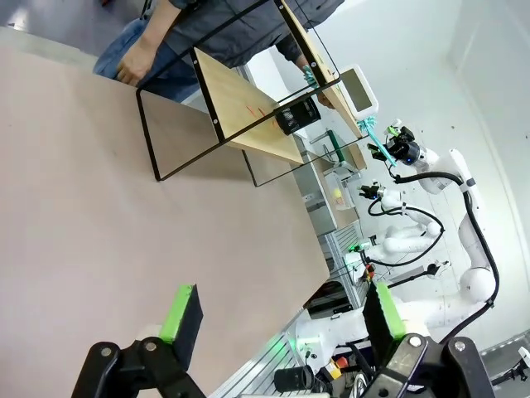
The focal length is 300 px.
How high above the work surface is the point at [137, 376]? 27 cm
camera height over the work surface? 37 cm
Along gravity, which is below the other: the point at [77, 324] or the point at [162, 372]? The point at [77, 324]
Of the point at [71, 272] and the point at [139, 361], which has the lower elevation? The point at [71, 272]
